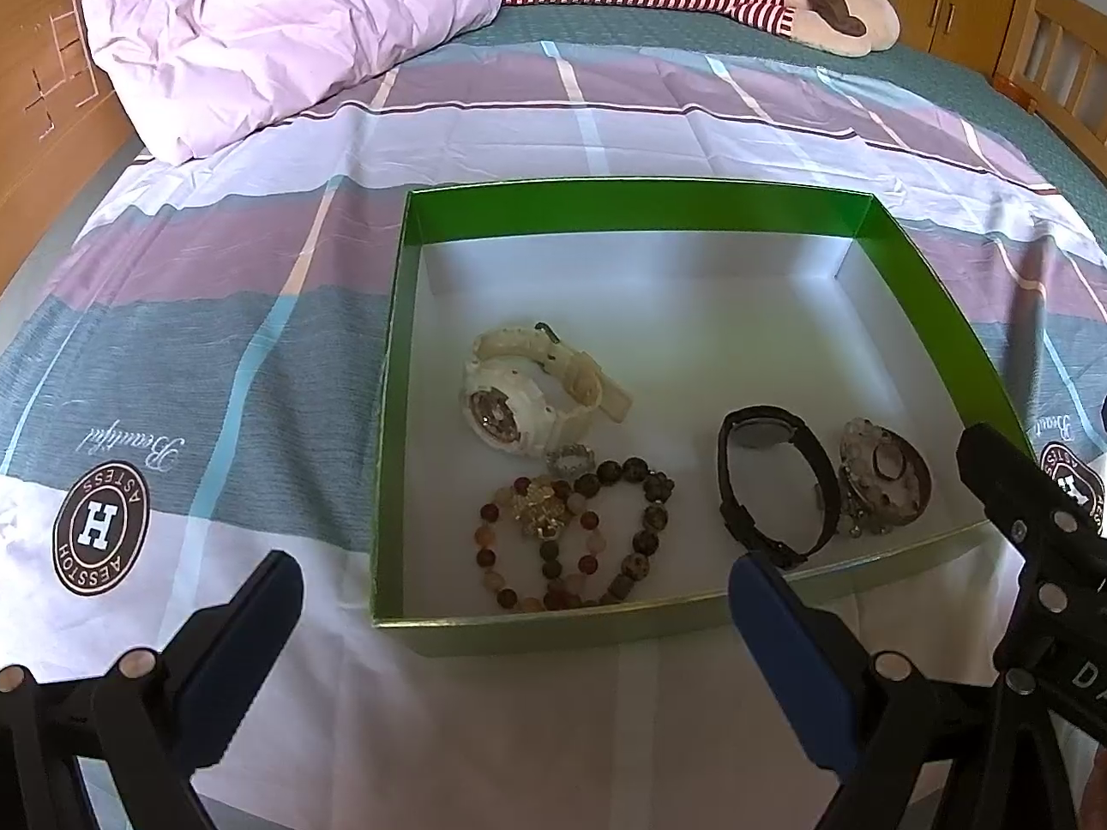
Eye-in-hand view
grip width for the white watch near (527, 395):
66 millimeters
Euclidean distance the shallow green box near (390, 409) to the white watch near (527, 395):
60 millimeters
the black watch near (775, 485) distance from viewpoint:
227 millimeters
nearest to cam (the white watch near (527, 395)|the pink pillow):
the white watch
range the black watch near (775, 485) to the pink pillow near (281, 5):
624 millimeters
